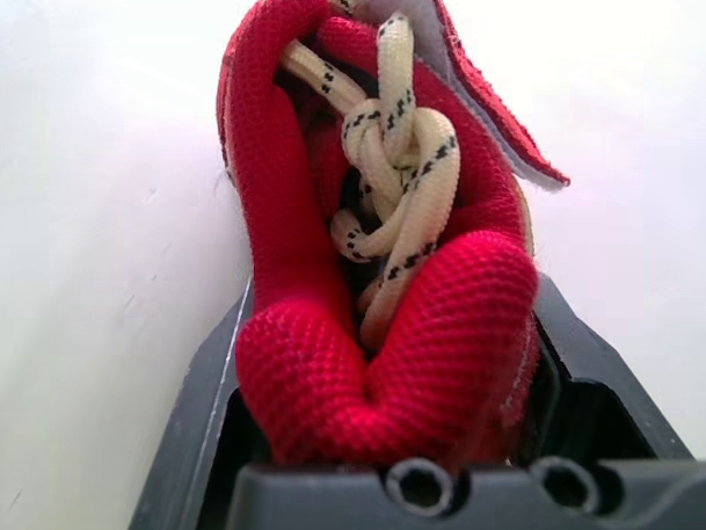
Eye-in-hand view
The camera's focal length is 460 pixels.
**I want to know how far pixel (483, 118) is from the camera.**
Maybe 80 millimetres.

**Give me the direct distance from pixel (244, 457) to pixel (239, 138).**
50 millimetres or so.

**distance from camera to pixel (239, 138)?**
76 millimetres from the camera.

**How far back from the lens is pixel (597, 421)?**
Estimated at 65 millimetres.

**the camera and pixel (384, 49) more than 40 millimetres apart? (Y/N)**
Y

